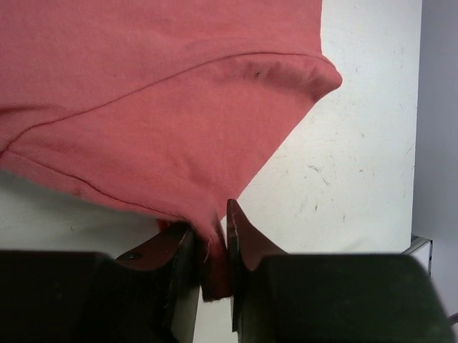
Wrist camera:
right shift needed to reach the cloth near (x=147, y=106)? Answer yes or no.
No
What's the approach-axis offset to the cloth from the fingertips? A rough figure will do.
Roughly 4 cm
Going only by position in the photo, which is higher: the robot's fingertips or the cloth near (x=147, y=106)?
The cloth near (x=147, y=106)
